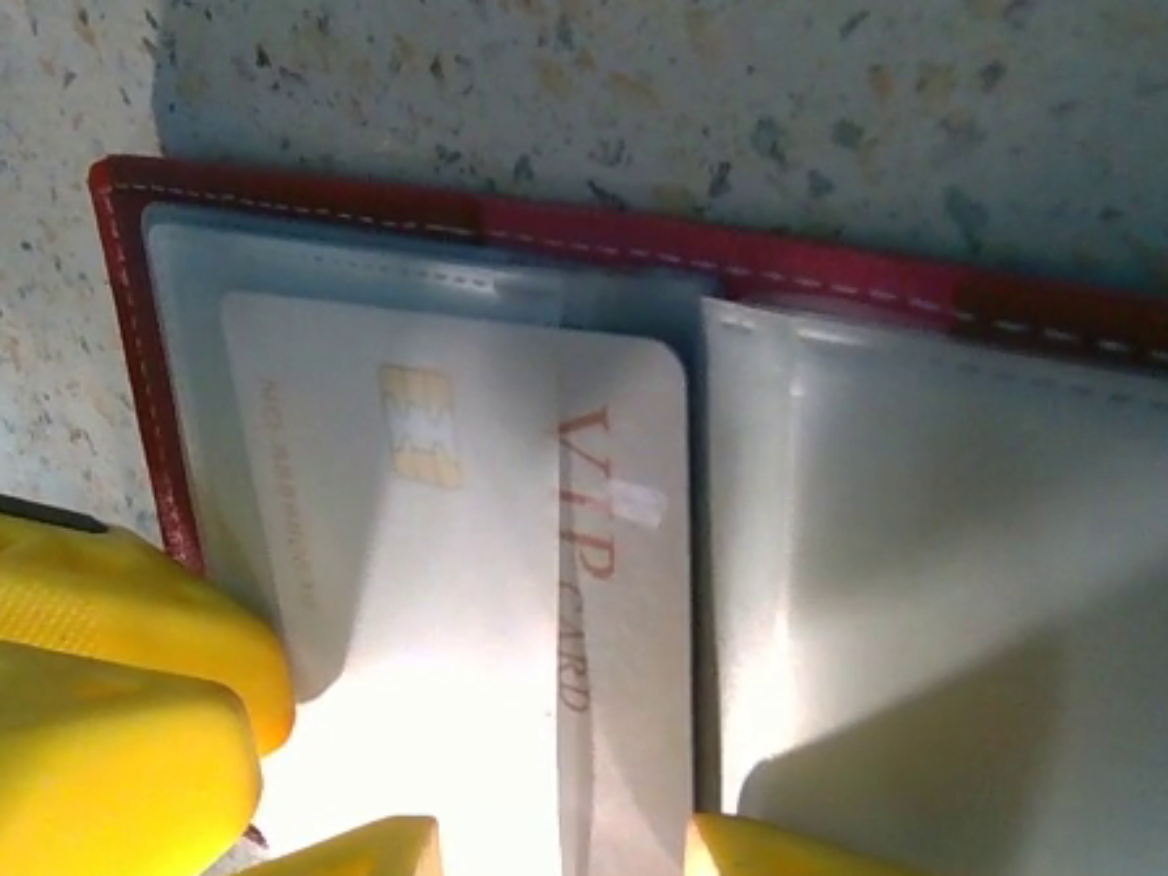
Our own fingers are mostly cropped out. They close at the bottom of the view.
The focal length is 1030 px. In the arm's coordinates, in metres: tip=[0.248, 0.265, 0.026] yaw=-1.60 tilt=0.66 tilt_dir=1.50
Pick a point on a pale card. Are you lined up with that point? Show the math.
Pale card: pixel (466, 607)
Spot straight below the gripper: (625, 804)
Gap right in the image ≈ -0.019 m
Gap up in the image ≈ 0.015 m
Image right, in the arm's axes = (cos(yaw), sin(yaw)) = (cos(-1.60), sin(-1.60)) = (-0.029, -1.000)
Image up, in the arm's axes = (-sin(yaw), cos(yaw)) = (1.000, -0.029)
Move = gap right · image right + gap up · image up = -0.019 · (-0.029, -1.000) + 0.015 · (1.000, -0.029) = (0.016, 0.019) m
New position = tip + move = (0.248, 0.265) + (0.016, 0.019) = (0.264, 0.284) m
Distance to move = √(0.016² + 0.019²) = 0.025 m
Lined up (within 0.02 m)? 0.025 ≥ 0.02, so no
